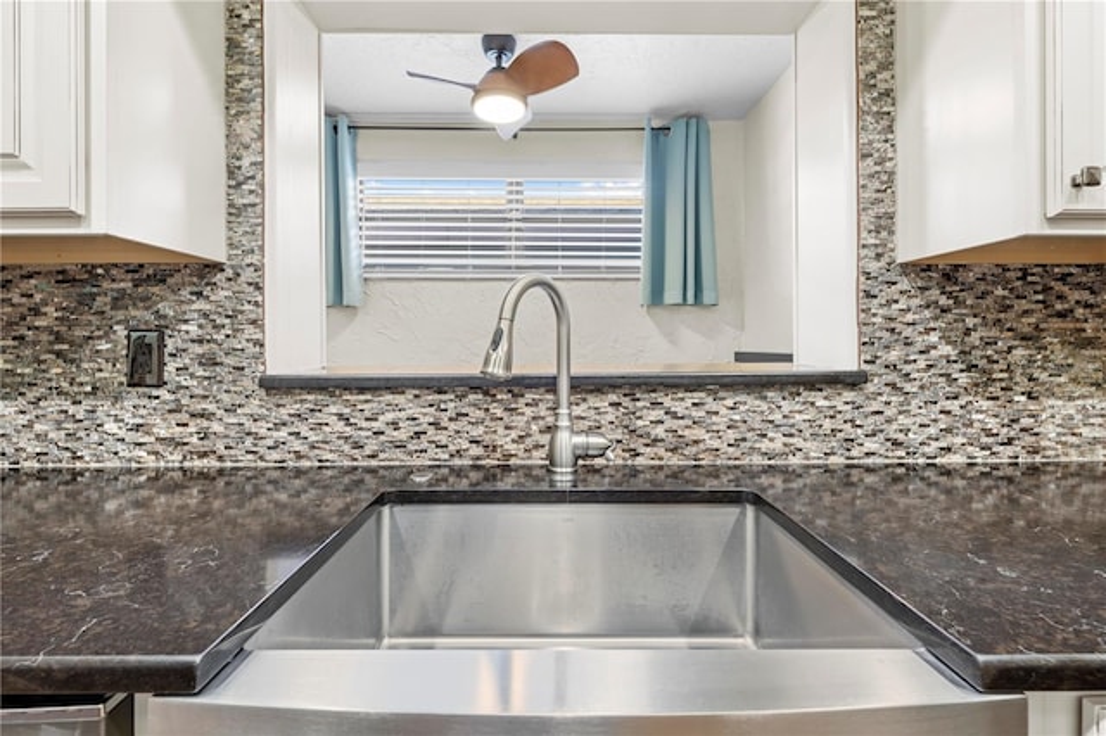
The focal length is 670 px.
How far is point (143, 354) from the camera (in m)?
1.22
